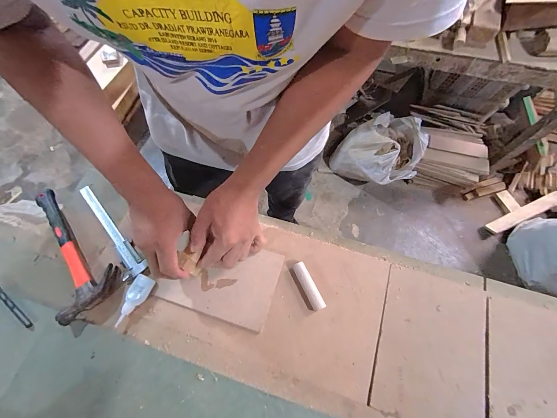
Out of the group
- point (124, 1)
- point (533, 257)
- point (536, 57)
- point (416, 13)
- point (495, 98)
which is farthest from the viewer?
point (495, 98)

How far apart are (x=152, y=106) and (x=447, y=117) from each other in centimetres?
127.1

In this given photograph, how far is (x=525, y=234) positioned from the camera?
3.658 feet

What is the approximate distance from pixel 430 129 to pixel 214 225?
1212mm

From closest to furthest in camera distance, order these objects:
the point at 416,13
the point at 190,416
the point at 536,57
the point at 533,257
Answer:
the point at 416,13, the point at 190,416, the point at 536,57, the point at 533,257

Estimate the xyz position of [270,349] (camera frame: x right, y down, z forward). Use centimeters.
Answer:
(-1.2, 21.1, 38.9)

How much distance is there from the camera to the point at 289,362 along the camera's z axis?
38.3 cm

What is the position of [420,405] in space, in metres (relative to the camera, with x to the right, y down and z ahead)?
(0.197, 0.272, 0.359)

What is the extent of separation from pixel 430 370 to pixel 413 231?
1000 mm

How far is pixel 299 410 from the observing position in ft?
1.18

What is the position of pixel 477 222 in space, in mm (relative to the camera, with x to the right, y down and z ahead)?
(965, 63, 1255)

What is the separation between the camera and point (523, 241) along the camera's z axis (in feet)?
3.62

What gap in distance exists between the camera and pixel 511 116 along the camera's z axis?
1.30 meters

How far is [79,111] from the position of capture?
328 mm

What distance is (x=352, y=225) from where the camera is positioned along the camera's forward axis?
129.4cm

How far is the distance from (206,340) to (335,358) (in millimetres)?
197

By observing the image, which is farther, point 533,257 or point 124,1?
point 533,257

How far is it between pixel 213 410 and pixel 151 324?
0.510ft

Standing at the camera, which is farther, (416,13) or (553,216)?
(553,216)

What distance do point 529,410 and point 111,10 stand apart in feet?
2.14

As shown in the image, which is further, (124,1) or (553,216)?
(553,216)

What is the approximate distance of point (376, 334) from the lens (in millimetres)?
393

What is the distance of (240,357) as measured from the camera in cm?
38.8
